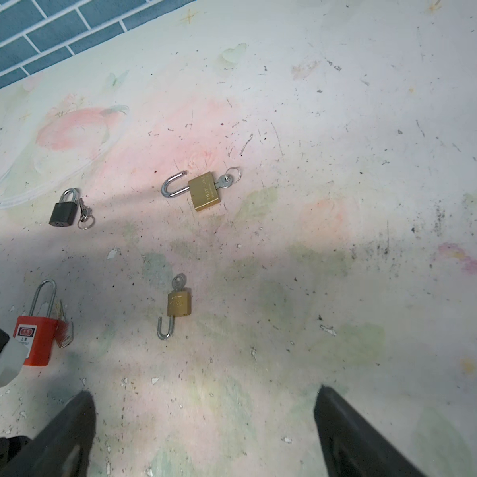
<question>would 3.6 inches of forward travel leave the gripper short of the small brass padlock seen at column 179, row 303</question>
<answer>Yes</answer>
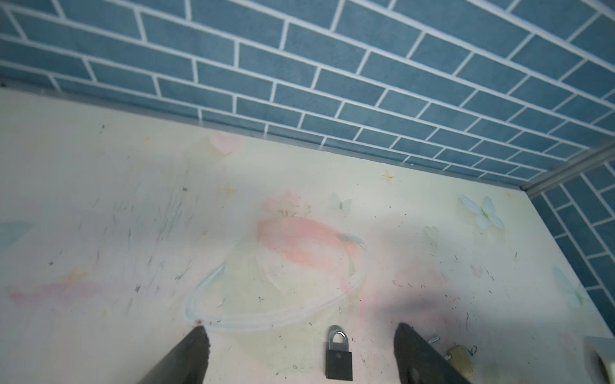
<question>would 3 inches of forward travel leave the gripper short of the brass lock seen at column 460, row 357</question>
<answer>Yes</answer>
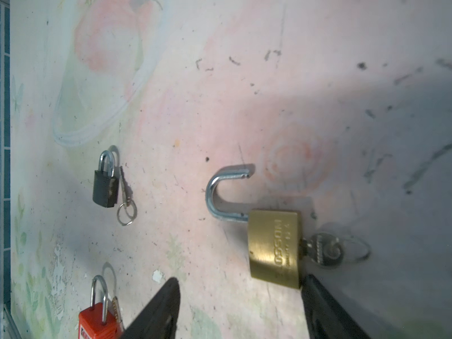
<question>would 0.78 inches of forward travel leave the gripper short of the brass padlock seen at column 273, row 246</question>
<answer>No</answer>
